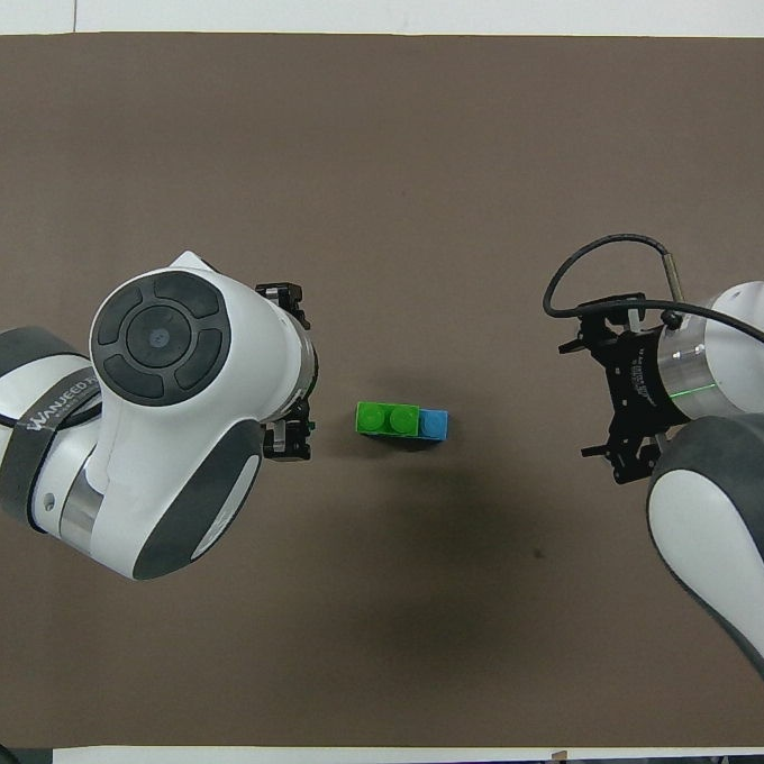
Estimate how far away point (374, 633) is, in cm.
82.6
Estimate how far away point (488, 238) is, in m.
0.878
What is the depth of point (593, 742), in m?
0.814
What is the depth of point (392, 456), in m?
0.844
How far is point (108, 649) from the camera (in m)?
0.819
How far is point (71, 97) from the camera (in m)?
0.887
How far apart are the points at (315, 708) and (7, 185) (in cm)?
67.6
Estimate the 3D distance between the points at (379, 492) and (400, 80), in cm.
47.5
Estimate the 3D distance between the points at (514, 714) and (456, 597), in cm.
13.4
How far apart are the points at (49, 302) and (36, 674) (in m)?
0.398
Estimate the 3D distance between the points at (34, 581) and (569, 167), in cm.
74.3
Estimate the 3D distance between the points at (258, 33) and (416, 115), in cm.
20.8
